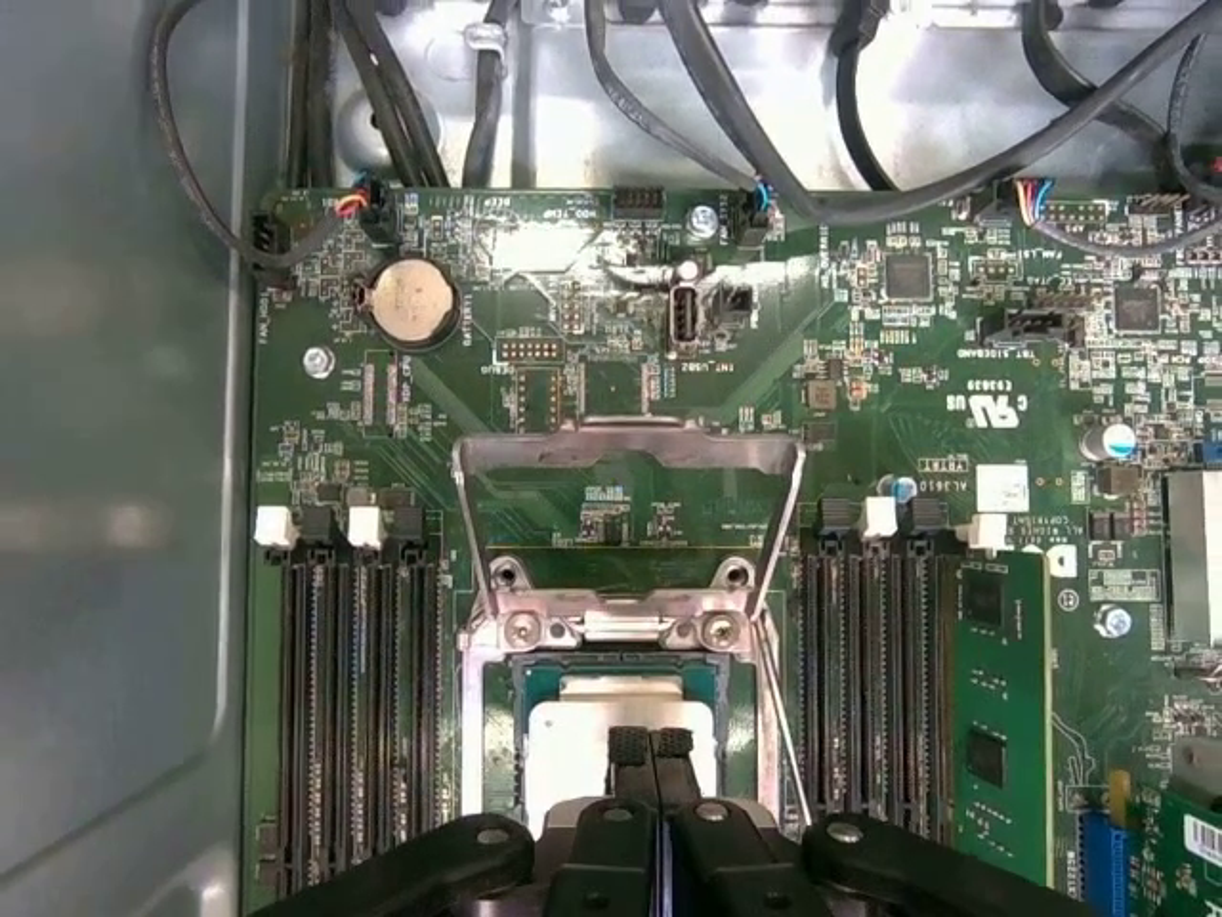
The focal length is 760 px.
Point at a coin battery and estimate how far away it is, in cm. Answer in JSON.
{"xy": [411, 300], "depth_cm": 18.1}
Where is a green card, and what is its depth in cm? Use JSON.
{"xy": [995, 705], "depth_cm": 16.2}
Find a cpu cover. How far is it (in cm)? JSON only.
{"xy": [631, 444], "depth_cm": 18.4}
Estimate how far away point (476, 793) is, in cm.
17.9
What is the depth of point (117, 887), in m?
0.138
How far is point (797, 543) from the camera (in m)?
0.184
